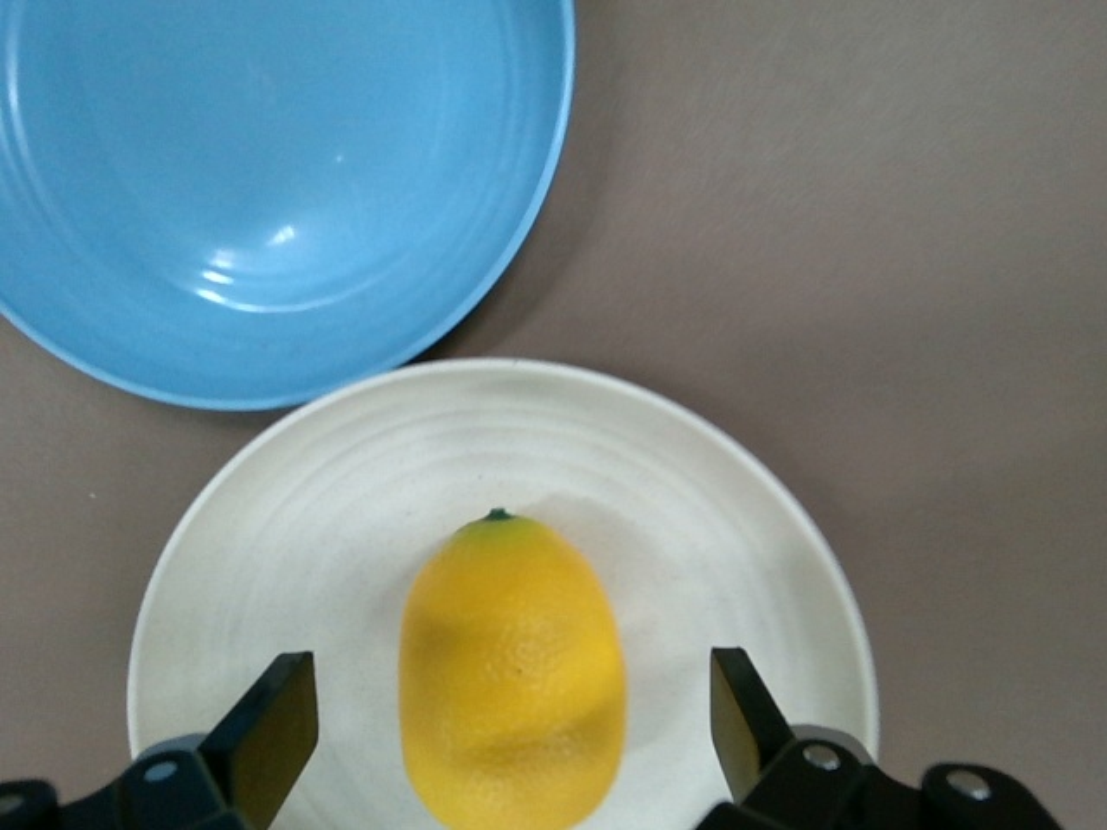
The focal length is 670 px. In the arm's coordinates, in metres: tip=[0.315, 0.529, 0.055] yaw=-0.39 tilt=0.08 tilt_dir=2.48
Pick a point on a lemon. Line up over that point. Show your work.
Lemon: pixel (512, 671)
Spot straight below the gripper: (514, 658)
Gap right in the picture ≈ -0.001 m
Gap up in the picture ≈ -0.003 m
Picture right, in the arm's axes = (cos(yaw), sin(yaw)) = (cos(-0.39), sin(-0.39)) = (0.925, -0.380)
Picture up, in the arm's axes = (-sin(yaw), cos(yaw)) = (0.380, 0.925)
Move = gap right * picture right + gap up * picture up = -0.001 * (0.925, -0.380) + (-0.003) * (0.380, 0.925) = (-0.002, -0.002) m
Target = tip + move = (0.315, 0.529) + (-0.002, -0.002) = (0.313, 0.527) m
Distance to move = sqrt((-0.002)^2 + (-0.002)^2) = 0.003 m
Lined up already (within 0.02 m)? 0.003 < 0.02, so yes
